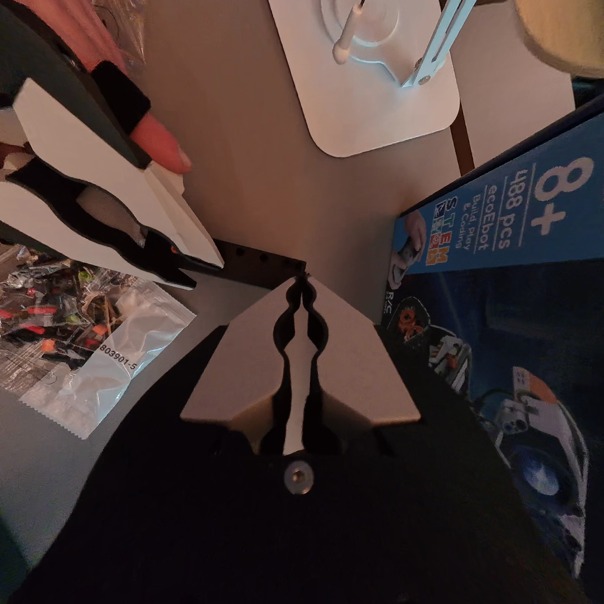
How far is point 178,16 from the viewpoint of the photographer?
0.205 metres

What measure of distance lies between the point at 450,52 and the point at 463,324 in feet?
0.967

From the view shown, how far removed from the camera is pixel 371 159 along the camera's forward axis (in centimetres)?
25.0

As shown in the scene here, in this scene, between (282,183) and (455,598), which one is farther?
(282,183)

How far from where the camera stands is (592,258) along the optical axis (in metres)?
0.096

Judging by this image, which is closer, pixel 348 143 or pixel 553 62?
pixel 553 62

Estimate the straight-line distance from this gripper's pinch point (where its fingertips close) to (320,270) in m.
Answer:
0.098

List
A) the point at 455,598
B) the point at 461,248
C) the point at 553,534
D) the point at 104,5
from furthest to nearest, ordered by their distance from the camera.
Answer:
the point at 104,5 → the point at 461,248 → the point at 553,534 → the point at 455,598

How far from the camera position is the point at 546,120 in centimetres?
29.3

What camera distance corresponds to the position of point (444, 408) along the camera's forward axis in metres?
0.067

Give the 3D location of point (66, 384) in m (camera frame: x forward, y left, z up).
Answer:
(0.197, 0.184, -0.064)

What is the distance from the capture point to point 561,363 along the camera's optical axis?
0.101 meters

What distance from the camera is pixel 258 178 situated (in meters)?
0.228

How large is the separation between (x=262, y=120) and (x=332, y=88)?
7.4 cm

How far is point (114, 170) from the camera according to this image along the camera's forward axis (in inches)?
4.39

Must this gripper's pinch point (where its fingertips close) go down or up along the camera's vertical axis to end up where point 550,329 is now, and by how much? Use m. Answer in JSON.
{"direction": "down", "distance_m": 0.026}

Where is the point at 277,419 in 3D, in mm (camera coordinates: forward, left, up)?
(74, 7, -34)

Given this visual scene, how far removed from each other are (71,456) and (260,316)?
0.793 ft

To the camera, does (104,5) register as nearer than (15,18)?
No

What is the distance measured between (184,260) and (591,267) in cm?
19.9

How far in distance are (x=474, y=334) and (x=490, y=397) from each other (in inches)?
1.33

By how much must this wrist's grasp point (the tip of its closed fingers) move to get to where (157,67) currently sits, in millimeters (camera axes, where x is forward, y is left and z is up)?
(52, 117, 174)

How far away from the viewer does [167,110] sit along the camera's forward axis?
208 millimetres

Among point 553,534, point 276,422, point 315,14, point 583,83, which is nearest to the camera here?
point 276,422

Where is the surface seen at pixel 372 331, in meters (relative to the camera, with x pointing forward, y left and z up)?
(0.092, -0.026, -0.011)

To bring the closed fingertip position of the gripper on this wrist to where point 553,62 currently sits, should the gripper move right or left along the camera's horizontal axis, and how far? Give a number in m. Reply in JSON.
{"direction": "right", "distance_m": 0.100}

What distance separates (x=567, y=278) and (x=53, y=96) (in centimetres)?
21.0
